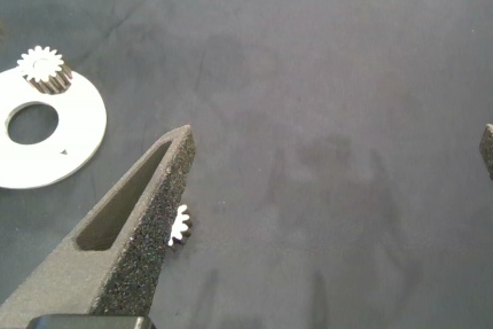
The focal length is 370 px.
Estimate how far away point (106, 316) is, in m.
0.065
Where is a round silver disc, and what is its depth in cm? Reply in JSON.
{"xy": [18, 166], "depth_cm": 36.4}
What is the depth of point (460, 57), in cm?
51.5
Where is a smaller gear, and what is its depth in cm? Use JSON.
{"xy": [44, 69], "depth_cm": 37.4}
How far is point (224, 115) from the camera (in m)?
0.427
